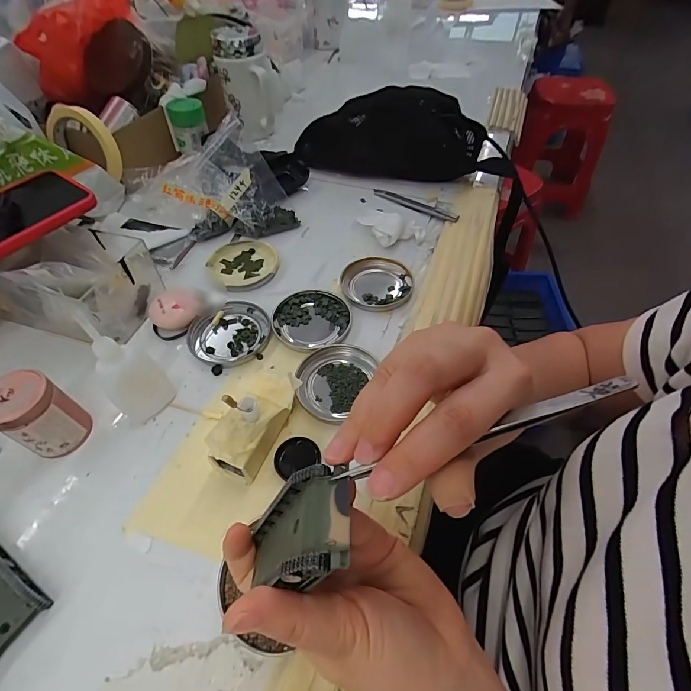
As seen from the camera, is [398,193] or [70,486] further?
[398,193]

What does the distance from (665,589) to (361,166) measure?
59.0cm

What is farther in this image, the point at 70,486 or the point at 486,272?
the point at 486,272

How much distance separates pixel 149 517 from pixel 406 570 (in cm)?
19.2

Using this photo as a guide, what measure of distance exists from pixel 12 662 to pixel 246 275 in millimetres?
351

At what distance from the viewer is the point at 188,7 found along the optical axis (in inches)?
26.23

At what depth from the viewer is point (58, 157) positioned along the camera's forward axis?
1.415ft

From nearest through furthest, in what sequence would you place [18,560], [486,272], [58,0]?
[18,560], [486,272], [58,0]

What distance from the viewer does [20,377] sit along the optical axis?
11.01 inches

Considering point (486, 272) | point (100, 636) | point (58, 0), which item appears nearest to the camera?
point (100, 636)

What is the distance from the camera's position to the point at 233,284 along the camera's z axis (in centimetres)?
42.9

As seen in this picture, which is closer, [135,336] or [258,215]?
[135,336]

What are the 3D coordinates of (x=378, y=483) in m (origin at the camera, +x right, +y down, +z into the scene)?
(0.013, 0.055, 0.154)

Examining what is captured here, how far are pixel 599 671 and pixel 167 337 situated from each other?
390mm

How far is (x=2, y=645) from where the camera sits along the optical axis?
9.01 inches

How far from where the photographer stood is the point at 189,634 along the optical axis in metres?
0.24

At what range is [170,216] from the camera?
50.2 centimetres

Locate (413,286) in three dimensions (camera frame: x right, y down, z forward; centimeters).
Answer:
(7.5, -6.5, 41.7)

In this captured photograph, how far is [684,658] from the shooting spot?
15.9cm

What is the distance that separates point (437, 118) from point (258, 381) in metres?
0.45

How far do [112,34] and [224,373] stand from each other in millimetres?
531

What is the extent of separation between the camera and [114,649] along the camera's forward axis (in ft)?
0.77

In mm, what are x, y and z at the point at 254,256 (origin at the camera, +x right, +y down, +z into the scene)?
(-110, -107, 459)
